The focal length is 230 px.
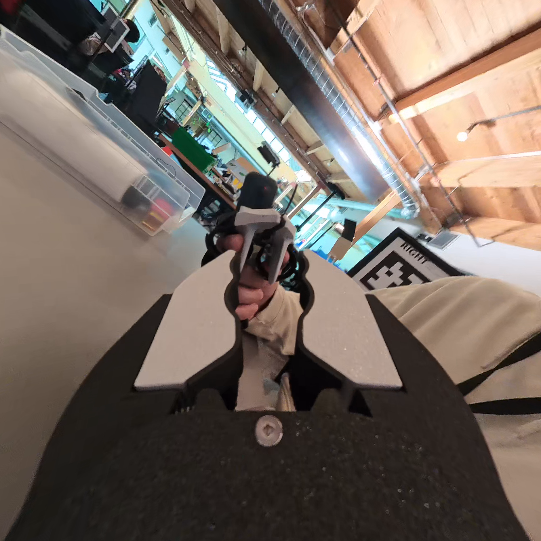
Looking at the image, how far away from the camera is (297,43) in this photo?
3075 millimetres

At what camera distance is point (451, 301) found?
38.4 centimetres

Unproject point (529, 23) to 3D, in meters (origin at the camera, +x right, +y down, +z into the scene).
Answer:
(2.157, -2.059, 1.905)

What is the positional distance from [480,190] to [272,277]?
493.1cm

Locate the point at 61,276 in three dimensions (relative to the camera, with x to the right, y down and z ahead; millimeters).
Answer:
(-188, 5, 209)

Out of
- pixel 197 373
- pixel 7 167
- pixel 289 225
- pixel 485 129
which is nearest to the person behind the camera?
pixel 197 373

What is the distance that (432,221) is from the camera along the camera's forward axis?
450.8 centimetres

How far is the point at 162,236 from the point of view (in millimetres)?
438

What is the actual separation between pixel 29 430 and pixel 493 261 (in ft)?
16.017

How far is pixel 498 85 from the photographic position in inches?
94.01

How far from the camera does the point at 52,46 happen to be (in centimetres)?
202.6

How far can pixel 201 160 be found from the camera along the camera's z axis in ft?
5.298

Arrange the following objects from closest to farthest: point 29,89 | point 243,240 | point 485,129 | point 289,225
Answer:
point 289,225
point 243,240
point 29,89
point 485,129

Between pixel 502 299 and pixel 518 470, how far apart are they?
213 mm

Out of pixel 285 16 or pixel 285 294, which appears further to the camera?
pixel 285 16

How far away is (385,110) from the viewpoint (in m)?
3.676

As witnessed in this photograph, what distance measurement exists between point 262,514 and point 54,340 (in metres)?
0.198

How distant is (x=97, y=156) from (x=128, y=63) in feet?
12.164

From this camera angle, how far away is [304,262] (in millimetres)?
118

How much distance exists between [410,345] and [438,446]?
28mm

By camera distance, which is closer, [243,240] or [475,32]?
[243,240]

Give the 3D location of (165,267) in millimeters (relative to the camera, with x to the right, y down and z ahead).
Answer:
(-162, -5, 360)

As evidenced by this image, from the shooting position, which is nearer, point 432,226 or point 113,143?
point 113,143
